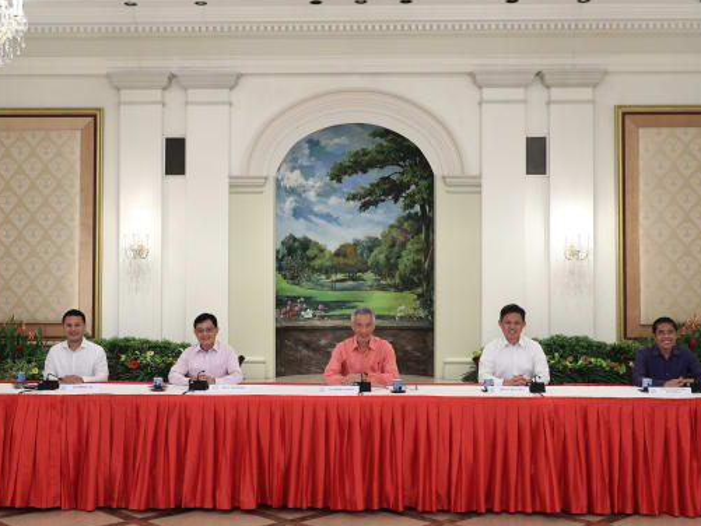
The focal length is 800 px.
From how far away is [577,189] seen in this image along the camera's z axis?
9.18m

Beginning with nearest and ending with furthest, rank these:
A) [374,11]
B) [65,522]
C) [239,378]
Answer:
[65,522]
[239,378]
[374,11]

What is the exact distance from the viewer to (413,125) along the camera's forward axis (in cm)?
953

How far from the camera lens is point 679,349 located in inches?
231

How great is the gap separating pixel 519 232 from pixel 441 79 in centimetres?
204

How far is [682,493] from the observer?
4801mm

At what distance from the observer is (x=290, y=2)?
9.03 m

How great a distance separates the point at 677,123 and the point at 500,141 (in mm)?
2087

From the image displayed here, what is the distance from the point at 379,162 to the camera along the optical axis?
1066cm

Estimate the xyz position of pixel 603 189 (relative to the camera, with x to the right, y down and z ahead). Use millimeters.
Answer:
(2957, -856, 9266)

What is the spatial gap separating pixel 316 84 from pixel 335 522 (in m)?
5.98

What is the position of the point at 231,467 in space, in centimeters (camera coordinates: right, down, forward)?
(-74, 127, 502)

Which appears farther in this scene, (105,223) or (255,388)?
(105,223)

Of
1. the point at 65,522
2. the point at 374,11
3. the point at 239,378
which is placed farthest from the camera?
the point at 374,11

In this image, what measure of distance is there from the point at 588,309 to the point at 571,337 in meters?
0.43

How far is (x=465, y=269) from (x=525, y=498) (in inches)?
187

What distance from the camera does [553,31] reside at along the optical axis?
364 inches

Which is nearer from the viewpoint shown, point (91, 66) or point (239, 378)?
point (239, 378)

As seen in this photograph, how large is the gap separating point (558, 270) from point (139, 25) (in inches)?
221

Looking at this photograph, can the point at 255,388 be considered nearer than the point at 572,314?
Yes

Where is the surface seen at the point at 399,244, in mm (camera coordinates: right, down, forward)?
(658, -250, 10688)

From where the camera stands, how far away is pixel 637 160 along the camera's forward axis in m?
9.24

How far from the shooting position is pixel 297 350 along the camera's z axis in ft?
35.1
